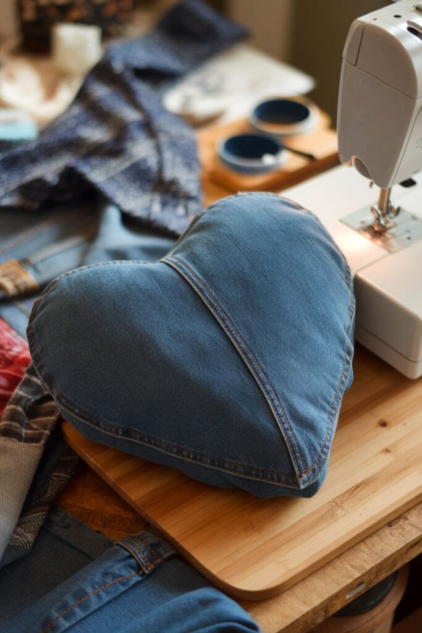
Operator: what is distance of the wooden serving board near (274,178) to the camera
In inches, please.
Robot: Looks like 51.1 in.
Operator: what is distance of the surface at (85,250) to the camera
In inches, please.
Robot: Looks like 47.9 in.
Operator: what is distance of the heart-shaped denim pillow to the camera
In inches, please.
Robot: Looks like 36.3 in.
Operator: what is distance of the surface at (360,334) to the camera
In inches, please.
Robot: Looks like 41.7 in.
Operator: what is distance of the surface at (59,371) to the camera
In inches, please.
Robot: Looks like 36.5 in.
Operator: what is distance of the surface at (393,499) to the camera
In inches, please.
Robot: Looks like 37.0 in.
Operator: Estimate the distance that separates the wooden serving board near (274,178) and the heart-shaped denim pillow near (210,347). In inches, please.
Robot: It comes to 16.5 in.
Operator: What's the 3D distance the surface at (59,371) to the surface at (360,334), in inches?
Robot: About 11.2 in apart.
